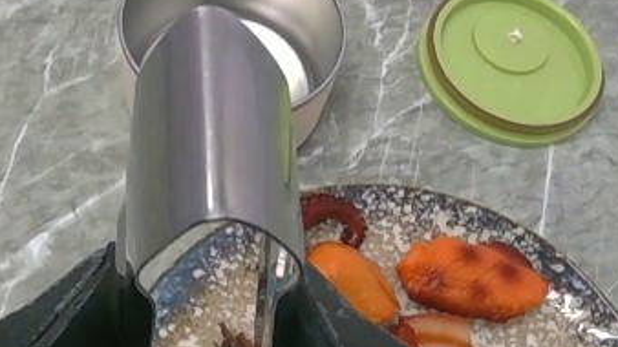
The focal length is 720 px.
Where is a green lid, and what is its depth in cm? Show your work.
Position in the image: (511, 64)
Opposite edges: (428, 24), (594, 107)
Size in the image = sqrt((594 - 428)^2 + (107 - 24)^2) = 186 px
Physical size: about 10.9 cm
Distance from the camera = focal length * physical size / size in the image = 720 * 10.9 / 186 = 42.2 cm
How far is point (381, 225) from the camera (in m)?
0.373
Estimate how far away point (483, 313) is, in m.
0.348
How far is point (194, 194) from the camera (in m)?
0.142
